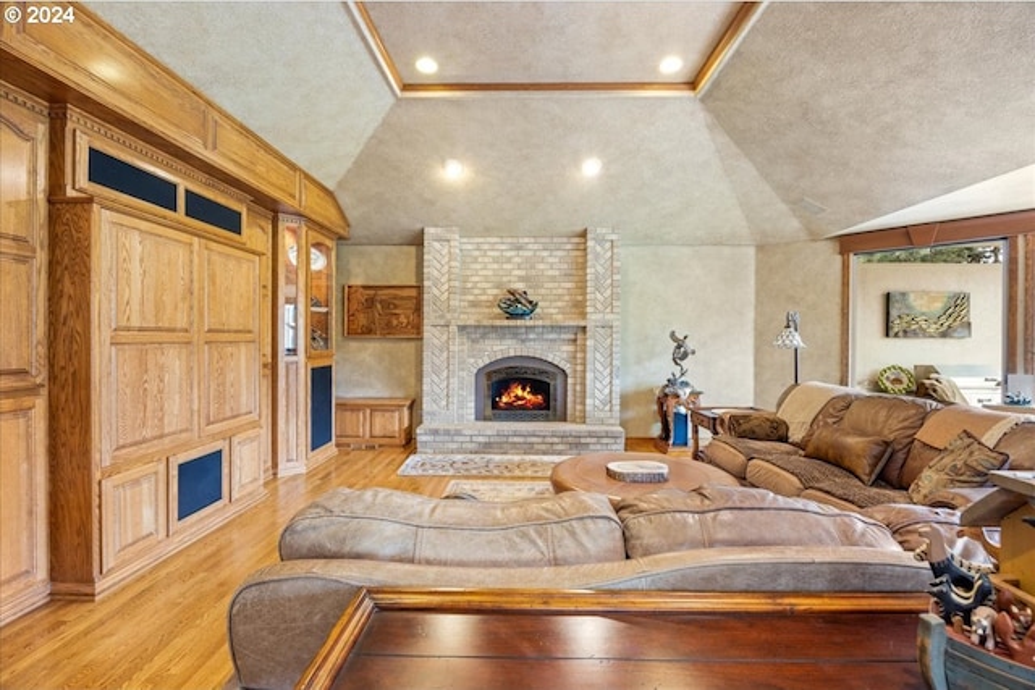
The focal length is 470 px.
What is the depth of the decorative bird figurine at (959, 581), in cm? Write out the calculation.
Opposite edges: (915, 550), (989, 606)
True size: about 13.9 cm
Size in pixels = sqrt((989 - 915)^2 + (606 - 550)^2) = 93 px
Distance from the camera = focal length * true size / size in pixels = 470 * 13.9 / 93 = 70.2 cm
